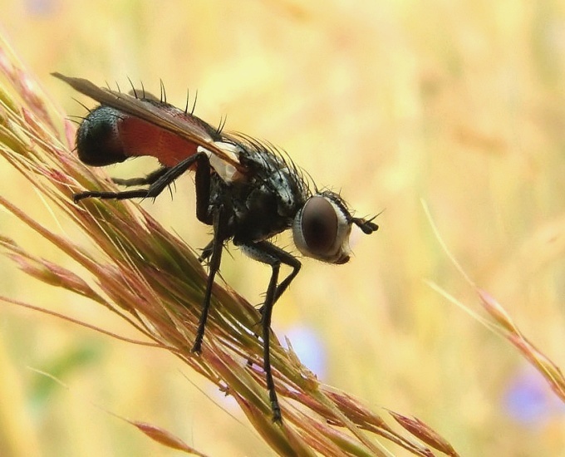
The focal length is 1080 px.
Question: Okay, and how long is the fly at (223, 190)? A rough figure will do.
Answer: 1 cm

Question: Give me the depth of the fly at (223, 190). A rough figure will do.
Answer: 4 cm

